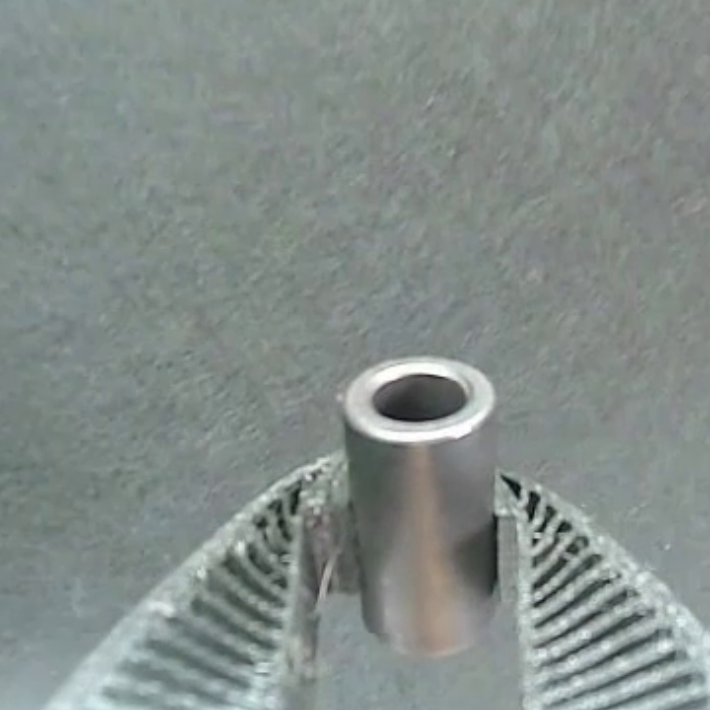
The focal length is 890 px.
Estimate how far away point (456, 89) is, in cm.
23.5
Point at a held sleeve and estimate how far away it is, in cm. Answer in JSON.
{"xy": [419, 525], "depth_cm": 11.1}
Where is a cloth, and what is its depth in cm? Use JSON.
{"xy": [119, 115], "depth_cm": 19.2}
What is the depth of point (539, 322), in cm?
23.3
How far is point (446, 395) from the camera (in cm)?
11.9
